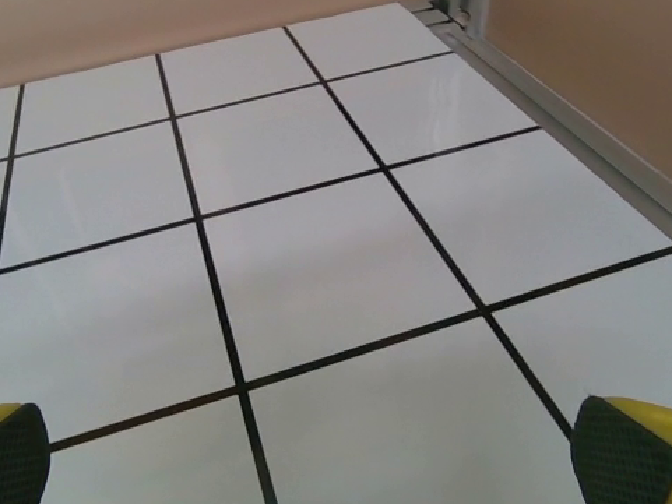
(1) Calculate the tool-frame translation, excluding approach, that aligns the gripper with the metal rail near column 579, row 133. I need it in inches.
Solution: right by 6.6 / down by 1.0
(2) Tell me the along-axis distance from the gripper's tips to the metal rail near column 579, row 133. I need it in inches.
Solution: 10.1
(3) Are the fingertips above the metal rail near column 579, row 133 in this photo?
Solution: no
